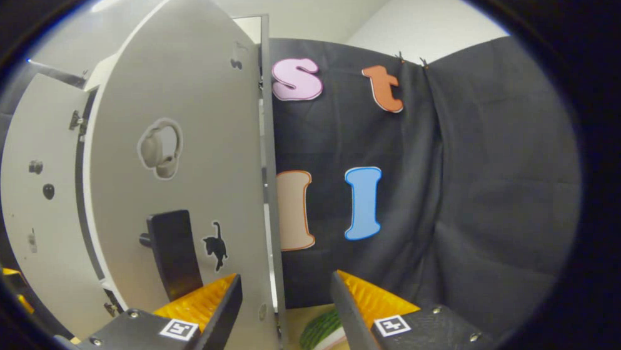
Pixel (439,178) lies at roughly 88.2 centimeters from the camera.
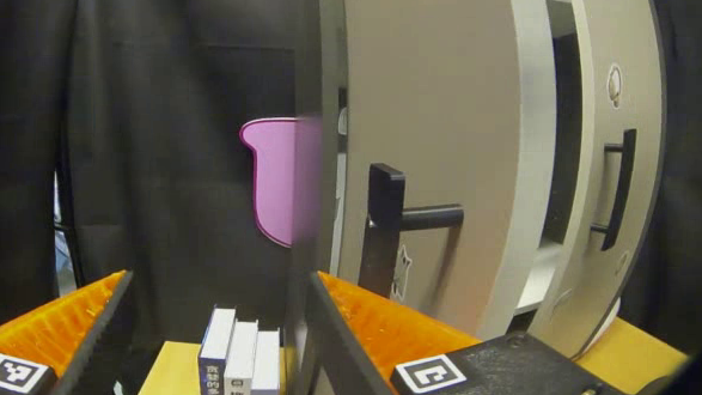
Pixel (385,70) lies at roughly 23.4 centimeters from the camera.
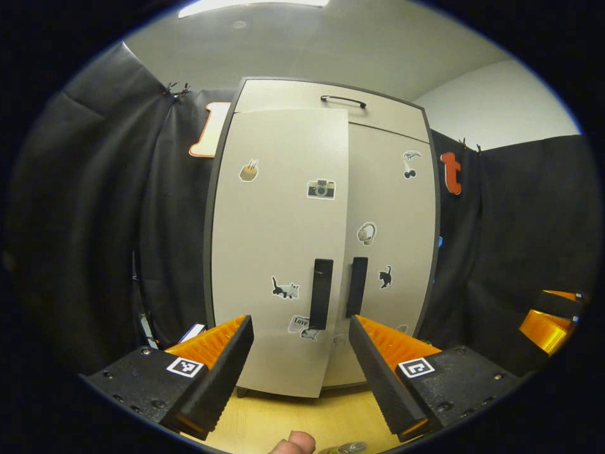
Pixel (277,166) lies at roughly 33.7 centimeters from the camera.
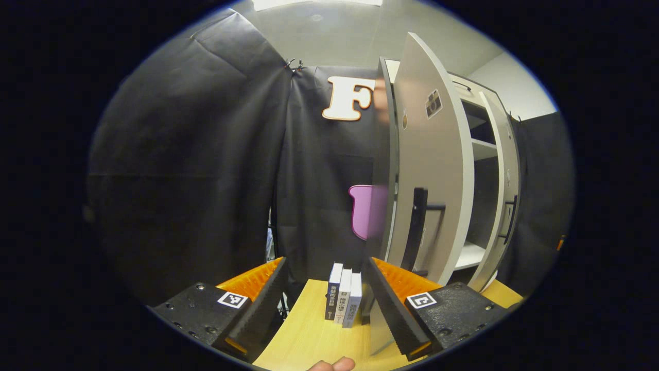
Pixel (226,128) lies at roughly 36.7 centimeters from the camera.
